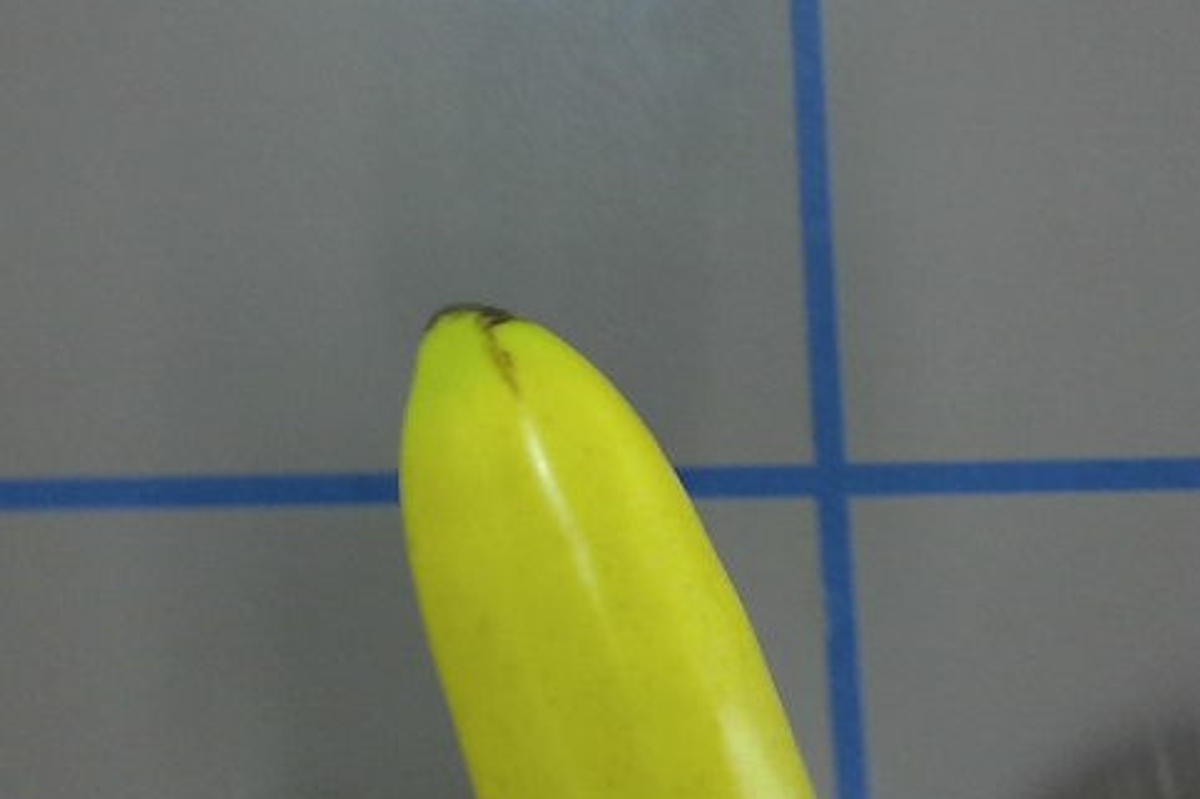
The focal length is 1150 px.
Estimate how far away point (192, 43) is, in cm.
39.3
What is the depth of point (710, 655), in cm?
14.4
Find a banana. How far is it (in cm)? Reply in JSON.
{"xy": [638, 777], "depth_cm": 13.5}
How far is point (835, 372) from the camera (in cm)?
37.2
